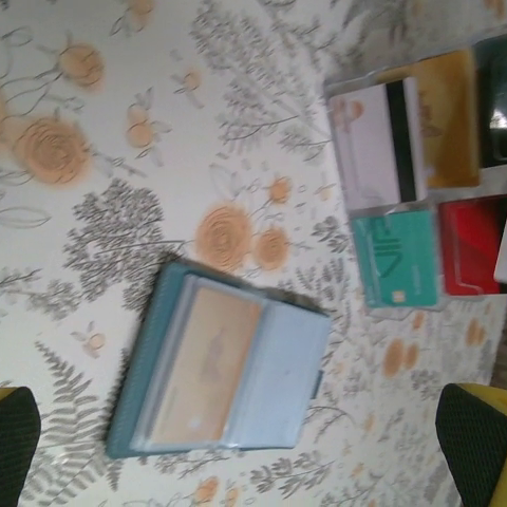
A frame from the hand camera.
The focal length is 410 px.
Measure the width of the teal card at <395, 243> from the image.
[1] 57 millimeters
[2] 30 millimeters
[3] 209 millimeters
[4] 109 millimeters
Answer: 1
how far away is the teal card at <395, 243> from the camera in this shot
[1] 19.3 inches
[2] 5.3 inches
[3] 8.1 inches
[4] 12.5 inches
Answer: 4
